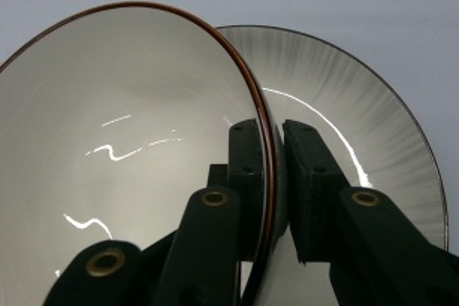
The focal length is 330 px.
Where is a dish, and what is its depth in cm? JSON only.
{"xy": [365, 97], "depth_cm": 15.3}
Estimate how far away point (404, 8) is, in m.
0.195
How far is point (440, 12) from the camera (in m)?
0.189
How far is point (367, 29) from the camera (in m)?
0.194
